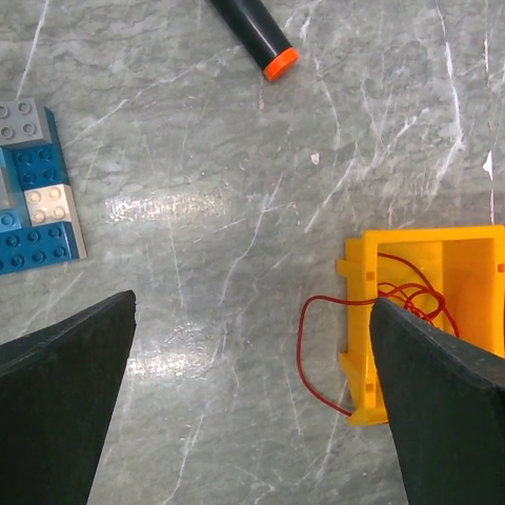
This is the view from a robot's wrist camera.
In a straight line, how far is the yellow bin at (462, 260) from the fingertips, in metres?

0.288 m

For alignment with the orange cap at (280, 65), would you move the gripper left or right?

right

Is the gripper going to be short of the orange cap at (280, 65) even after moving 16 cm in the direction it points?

yes

